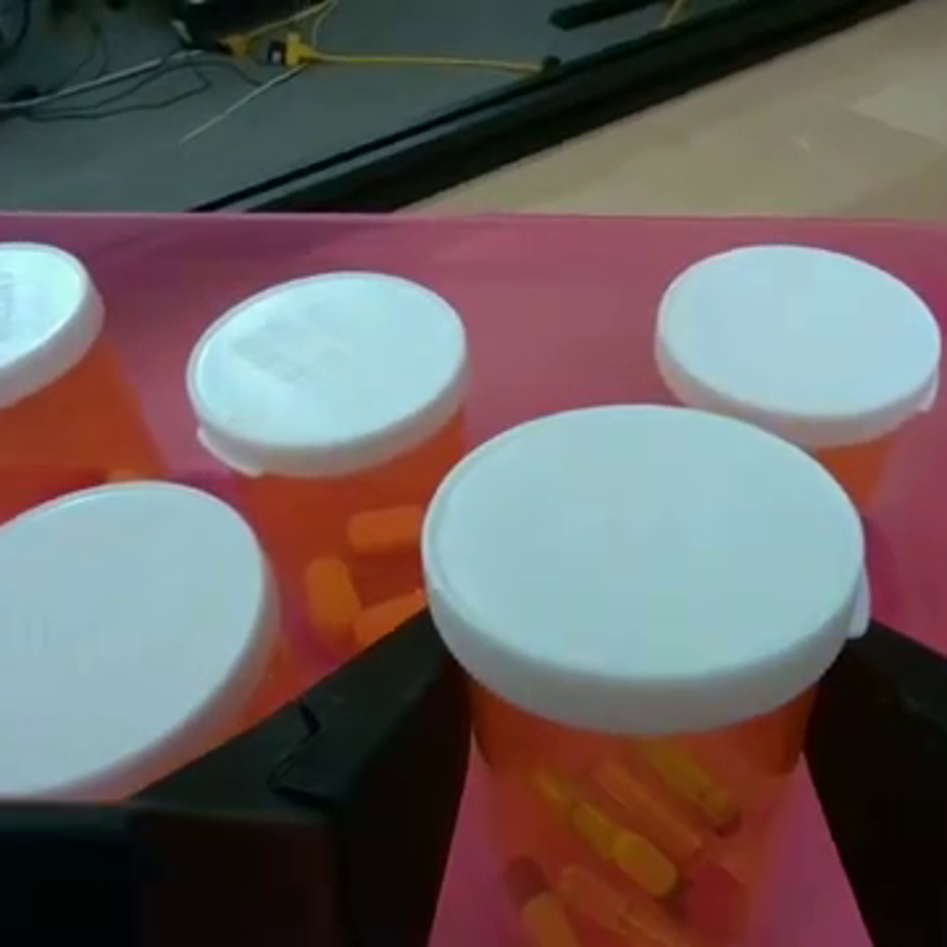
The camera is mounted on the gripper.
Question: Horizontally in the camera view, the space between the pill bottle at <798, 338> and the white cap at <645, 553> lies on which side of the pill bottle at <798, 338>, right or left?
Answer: left

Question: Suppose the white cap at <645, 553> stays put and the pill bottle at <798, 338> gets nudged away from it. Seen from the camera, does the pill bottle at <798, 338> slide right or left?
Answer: right

